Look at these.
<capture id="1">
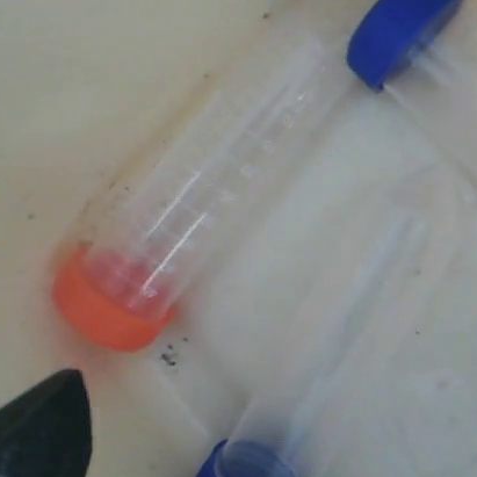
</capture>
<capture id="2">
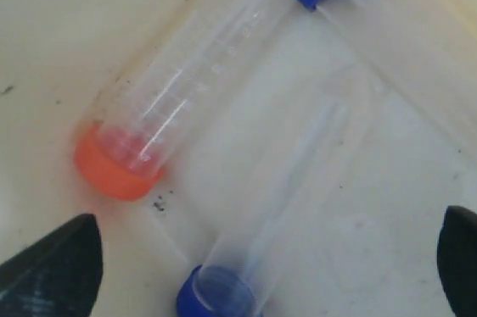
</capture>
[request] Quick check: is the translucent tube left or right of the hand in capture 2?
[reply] left
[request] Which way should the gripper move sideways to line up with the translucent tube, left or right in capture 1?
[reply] left
